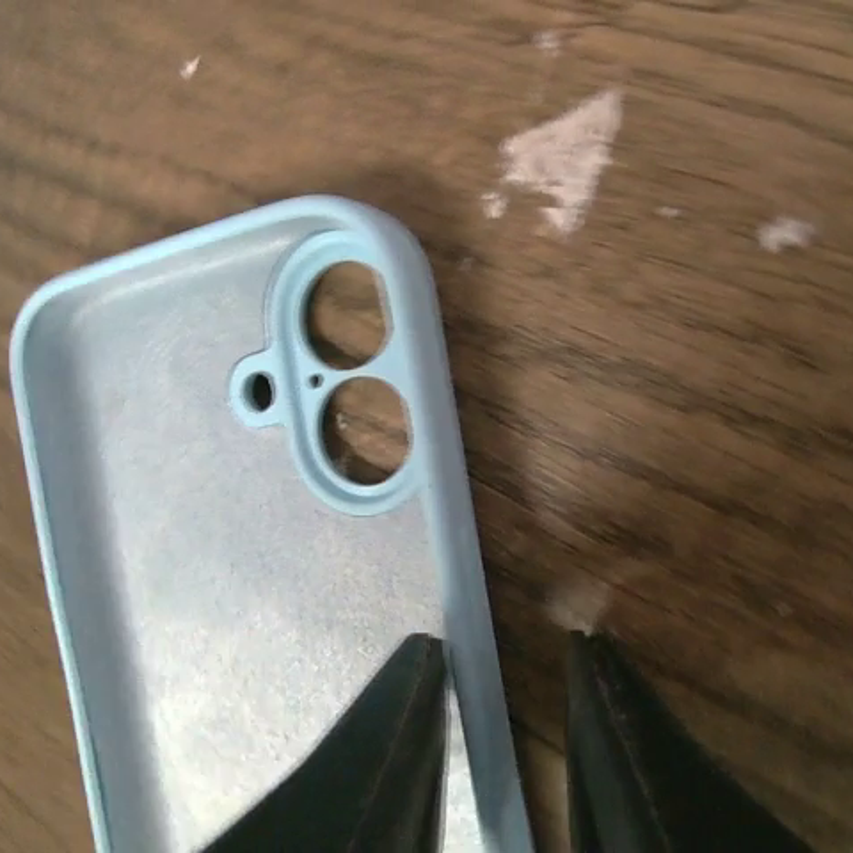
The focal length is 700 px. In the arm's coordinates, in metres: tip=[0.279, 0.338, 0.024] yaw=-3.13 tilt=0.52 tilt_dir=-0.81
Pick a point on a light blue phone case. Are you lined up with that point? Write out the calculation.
Light blue phone case: at (233, 587)
Where the gripper would land: (517, 666)
Gap right in the picture ≈ -0.052 m
Gap up in the picture ≈ 0.006 m
Picture right, in the arm's axes = (cos(yaw), sin(yaw)) = (cos(-3.13), sin(-3.13)) = (-1.000, -0.012)
Picture up, in the arm's axes = (-sin(yaw), cos(yaw)) = (0.012, -1.000)
Move = gap right × picture right + gap up × picture up = -0.052 × (-1.000, -0.012) + 0.006 × (0.012, -1.000) = (0.052, -0.005) m
Target = tip + move = (0.279, 0.338) + (0.052, -0.005) = (0.331, 0.333) m
Length of the move = √(0.052² + (-0.005)²) = 0.052 m
Lined up (within 0.02 m)? 0.052 ≥ 0.02, so no
